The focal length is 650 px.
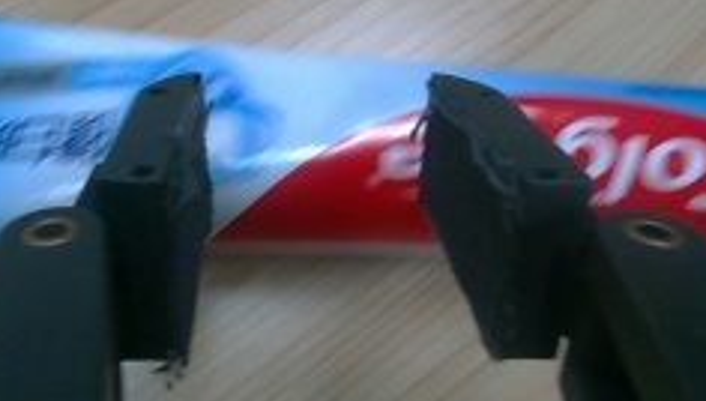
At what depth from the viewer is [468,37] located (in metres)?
0.173

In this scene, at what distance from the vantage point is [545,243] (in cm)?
7.9

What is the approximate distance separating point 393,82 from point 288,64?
0.021 metres

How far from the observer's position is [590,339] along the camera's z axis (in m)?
0.077

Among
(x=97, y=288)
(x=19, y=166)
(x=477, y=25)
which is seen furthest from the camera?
(x=477, y=25)

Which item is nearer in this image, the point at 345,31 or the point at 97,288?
the point at 97,288

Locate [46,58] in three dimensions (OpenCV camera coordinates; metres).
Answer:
(-0.063, -0.029, 0.126)

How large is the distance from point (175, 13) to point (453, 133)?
9.4 cm

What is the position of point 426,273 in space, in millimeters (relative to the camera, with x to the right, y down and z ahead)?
(15, 16, 147)

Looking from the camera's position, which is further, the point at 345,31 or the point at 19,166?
the point at 345,31

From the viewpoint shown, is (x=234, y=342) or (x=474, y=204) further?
(x=234, y=342)

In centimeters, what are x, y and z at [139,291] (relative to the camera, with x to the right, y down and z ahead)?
(-2.6, 1.1, 7.7)

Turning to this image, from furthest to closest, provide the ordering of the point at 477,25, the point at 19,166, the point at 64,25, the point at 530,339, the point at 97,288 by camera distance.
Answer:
1. the point at 477,25
2. the point at 64,25
3. the point at 19,166
4. the point at 530,339
5. the point at 97,288

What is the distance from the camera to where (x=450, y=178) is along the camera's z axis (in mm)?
95

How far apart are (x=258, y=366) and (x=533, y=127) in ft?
0.242

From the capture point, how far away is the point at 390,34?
168 millimetres

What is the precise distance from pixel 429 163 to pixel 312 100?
0.031 m

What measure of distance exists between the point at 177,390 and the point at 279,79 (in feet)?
0.209

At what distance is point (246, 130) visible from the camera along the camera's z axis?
119 mm

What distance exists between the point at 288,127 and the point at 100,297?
6.4 cm

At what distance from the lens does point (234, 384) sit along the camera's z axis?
129 millimetres

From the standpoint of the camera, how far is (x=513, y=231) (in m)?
0.078

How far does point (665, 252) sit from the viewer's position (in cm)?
7.4
